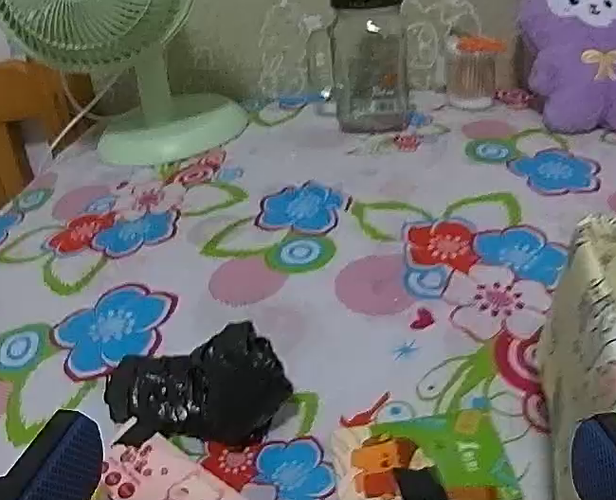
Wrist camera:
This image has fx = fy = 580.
Prompt: Based on this photo, what's the distance between the spot at [15, 321] and the spot at [395, 54]?
(A) 413 mm
(B) 271 mm
(C) 178 mm
(D) 117 mm
Response: A

Prompt: Verify: the spot at [92, 291] has smaller depth from the camera than the spot at [376, 84].
(A) Yes
(B) No
Response: A

Prompt: Judging by depth only, is the spot at [395, 156] nearer to the viewer than the spot at [15, 321]?
(A) Yes
(B) No
Response: B

Prompt: How far away does the spot at [395, 54] sit from the point where this was shot?
(A) 542 mm
(B) 251 mm
Response: A

Prompt: The spot at [92, 291] to the spot at [130, 351], how far?
(A) 380 mm
(B) 84 mm
(C) 179 mm
Response: B

